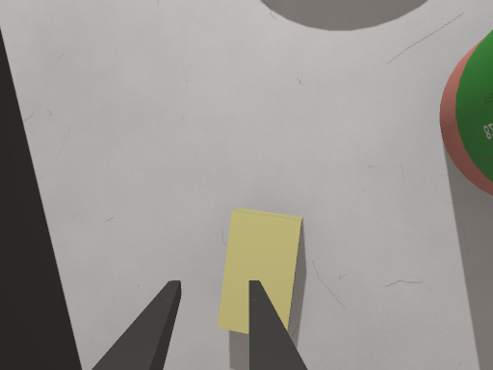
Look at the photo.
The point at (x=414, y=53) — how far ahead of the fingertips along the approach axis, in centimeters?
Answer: Still 4 centimeters.
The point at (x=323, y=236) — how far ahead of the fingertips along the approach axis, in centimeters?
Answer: Still 3 centimeters.
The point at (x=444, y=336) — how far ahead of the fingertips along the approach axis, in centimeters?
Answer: Still 1 centimeter.
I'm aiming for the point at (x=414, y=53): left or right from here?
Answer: Right!
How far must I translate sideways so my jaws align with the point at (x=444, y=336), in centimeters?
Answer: Close to 8 centimeters right.
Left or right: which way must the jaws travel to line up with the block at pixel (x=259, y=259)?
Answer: For the block at pixel (x=259, y=259), it's right.
